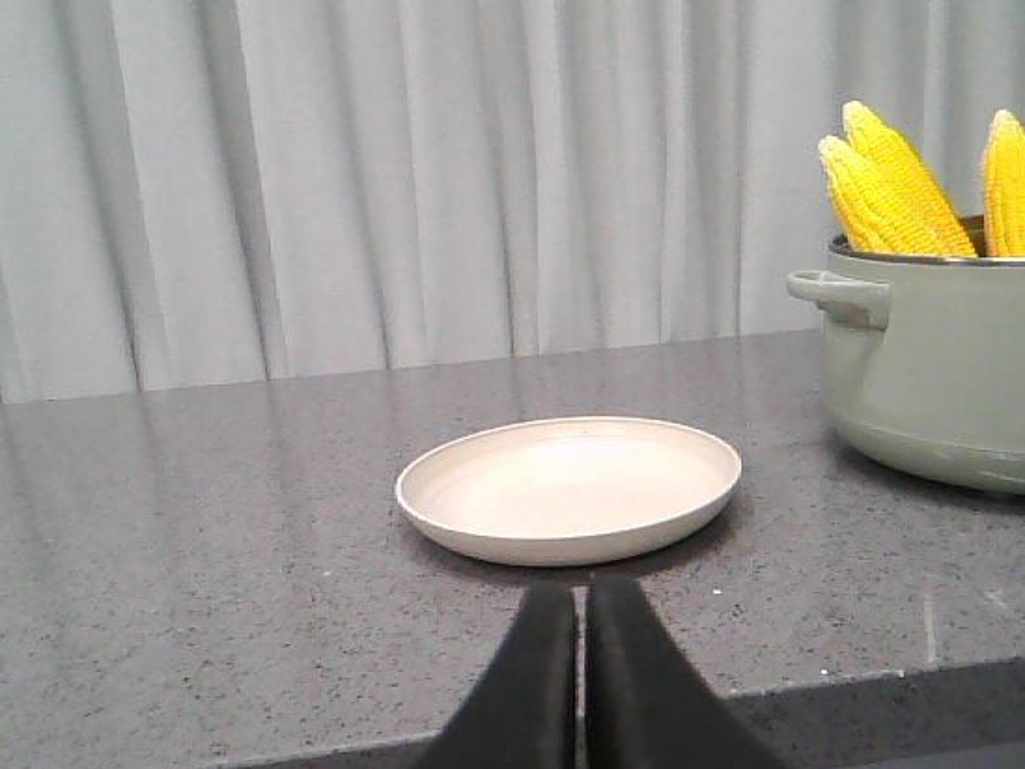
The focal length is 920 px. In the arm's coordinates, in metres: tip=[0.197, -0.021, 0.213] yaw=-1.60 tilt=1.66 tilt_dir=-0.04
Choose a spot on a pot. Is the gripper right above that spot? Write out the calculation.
Pot: at (992, 374)
Spot straight below the gripper: below the picture
Offset right in the picture ≈ 0.216 m
Offset up in the picture ≈ 0.343 m
Picture right, in the arm's axes = (cos(yaw), sin(yaw)) = (cos(-1.60), sin(-1.60)) = (-0.029, -1.000)
Picture up, in the arm's axes = (-sin(yaw), cos(yaw)) = (1.000, -0.029)
Move = offset right × picture right + offset up × picture up = 0.216 × (-0.029, -1.000) + 0.343 × (1.000, -0.029) = (0.337, -0.226) m
New position = tip + move = (0.197, -0.021) + (0.337, -0.226) = (0.534, -0.247) m
Length of the move = √(0.337² + (-0.226)²) = 0.406 m
Lined up (within 0.02 m)? 0.406 ≥ 0.02, so no
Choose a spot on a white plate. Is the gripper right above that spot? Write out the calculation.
White plate: at (572, 489)
Spot straight below the gripper: below the picture
Offset right in the picture ≈ 0.000 m
Offset up in the picture ≈ 0.407 m
Picture right, in the arm's axes = (cos(yaw), sin(yaw)) = (cos(-1.60), sin(-1.60)) = (-0.029, -1.000)
Picture up, in the arm's axes = (-sin(yaw), cos(yaw)) = (1.000, -0.029)
Move = offset right × picture right + offset up × picture up = 0.000 × (-0.029, -1.000) + 0.407 × (1.000, -0.029) = (0.407, -0.012) m
New position = tip + move = (0.197, -0.021) + (0.407, -0.012) = (0.604, -0.033) m
Length of the move = √(0.407² + (-0.012)²) = 0.407 m
Lined up (within 0.02 m)? 0.407 ≥ 0.02, so no
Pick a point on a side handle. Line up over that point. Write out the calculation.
Side handle: at (854, 303)
Spot straight below the gripper: below the picture
Offset right in the picture ≈ 0.160 m
Offset up in the picture ≈ 0.390 m
Picture right, in the arm's axes = (cos(yaw), sin(yaw)) = (cos(-1.60), sin(-1.60)) = (-0.029, -1.000)
Picture up, in the arm's axes = (-sin(yaw), cos(yaw)) = (1.000, -0.029)
Move = offset right × picture right + offset up × picture up = 0.160 × (-0.029, -1.000) + 0.390 × (1.000, -0.029) = (0.385, -0.171) m
New position = tip + move = (0.197, -0.021) + (0.385, -0.171) = (0.582, -0.192) m
Length of the move = √(0.385² + (-0.171)²) = 0.421 m
Lined up before the move (within 0.02 m)? 0.421 ≥ 0.02, so no
